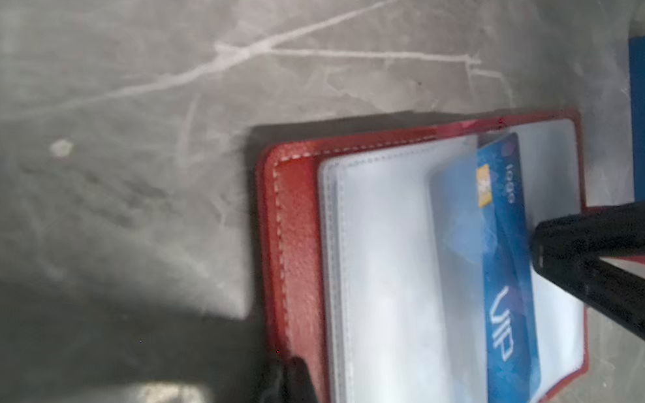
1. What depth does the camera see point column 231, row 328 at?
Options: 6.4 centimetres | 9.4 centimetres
9.4 centimetres
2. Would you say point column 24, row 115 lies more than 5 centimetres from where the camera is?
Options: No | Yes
Yes
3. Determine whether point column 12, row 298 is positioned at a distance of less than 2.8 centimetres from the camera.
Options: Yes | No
No
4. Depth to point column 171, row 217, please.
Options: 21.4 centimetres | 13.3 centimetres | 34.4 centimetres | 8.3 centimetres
8.3 centimetres
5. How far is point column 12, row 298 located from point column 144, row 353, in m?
0.024 metres
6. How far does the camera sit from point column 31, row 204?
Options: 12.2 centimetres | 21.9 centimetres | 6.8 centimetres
6.8 centimetres
